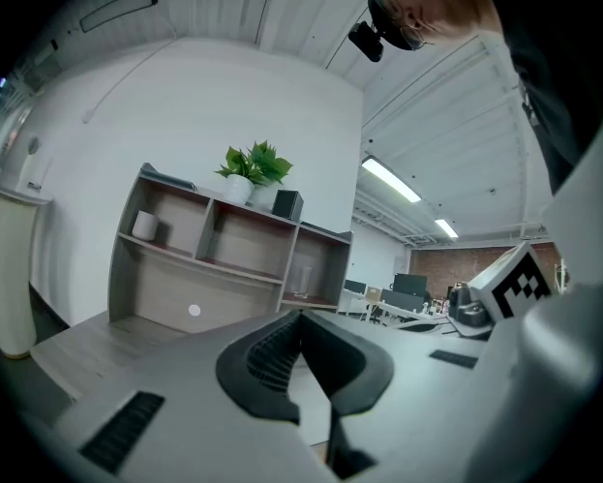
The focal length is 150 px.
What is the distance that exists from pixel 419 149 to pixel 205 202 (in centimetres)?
242.5

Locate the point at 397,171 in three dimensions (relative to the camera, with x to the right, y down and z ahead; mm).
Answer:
(1581, -1142, 2029)

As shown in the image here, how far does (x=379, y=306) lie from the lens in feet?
7.574

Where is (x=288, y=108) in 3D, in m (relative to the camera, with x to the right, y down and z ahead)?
(-0.070, -0.784, 0.682)

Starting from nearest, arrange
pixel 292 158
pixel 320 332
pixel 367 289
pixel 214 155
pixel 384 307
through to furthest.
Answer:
1. pixel 320 332
2. pixel 214 155
3. pixel 292 158
4. pixel 384 307
5. pixel 367 289

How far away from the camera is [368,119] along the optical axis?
1360 millimetres

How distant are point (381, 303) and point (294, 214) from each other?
8.438 feet

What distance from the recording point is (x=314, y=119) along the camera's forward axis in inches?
29.04

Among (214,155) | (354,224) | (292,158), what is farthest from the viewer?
(354,224)

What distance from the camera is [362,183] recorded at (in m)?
2.575

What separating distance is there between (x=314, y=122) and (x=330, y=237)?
723 millimetres

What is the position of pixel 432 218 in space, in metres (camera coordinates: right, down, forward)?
(2.962, -0.516, 2.666)

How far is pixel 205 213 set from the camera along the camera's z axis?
406 mm

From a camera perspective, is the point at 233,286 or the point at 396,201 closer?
the point at 233,286

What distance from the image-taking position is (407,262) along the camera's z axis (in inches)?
184.59

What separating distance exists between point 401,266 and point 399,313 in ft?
10.660

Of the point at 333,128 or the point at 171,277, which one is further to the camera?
the point at 333,128

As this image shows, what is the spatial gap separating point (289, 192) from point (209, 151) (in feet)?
1.415

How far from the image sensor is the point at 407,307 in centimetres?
192.4

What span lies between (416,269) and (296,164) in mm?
5617

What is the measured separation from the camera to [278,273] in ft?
1.885

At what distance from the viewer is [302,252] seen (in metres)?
0.664

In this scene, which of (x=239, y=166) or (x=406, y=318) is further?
(x=406, y=318)
